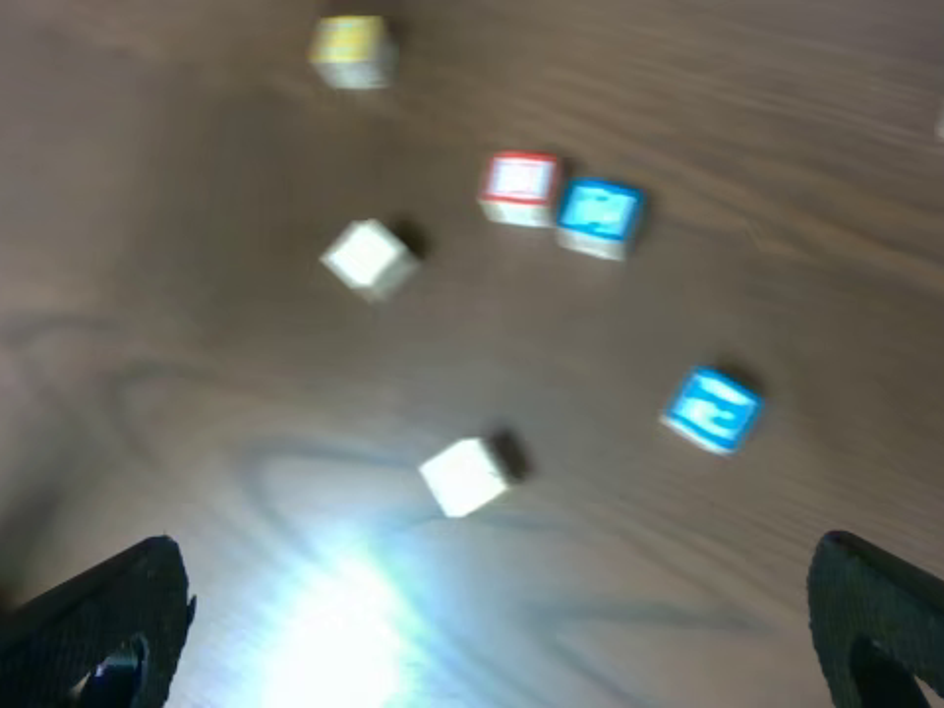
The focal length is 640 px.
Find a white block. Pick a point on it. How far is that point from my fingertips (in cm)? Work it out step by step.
Where the fingertips would meet: pixel (486, 585), depth ≈ 9.5 cm
White block: pixel (465, 472), depth ≈ 31.8 cm
Ahead = object depth − fingertip depth = 31.8 − 9.5 = 22.3 cm
Right of the fingertips ≈ -1.1 cm
Down from the fingertips ≈ 2.6 cm
Total distance = √(ahead² + right² + down²) = √(22.3² + (-1.1)² + 2.6²) = 22.5 cm
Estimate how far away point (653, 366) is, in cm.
33.9
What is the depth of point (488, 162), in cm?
38.4
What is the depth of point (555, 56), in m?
0.39
